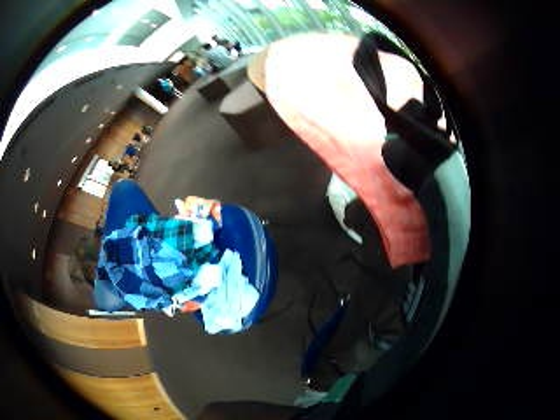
- Checking: how far is point (126,259) from point (158,270), in inches? Format: JSON
- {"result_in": 4.4}
- Checking: how far is point (258,315) from point (216,238), in inches? Format: JSON
- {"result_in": 11.4}
- Checking: how far is point (268,268) from point (200,280), in inches? Format: JSON
- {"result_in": 7.4}
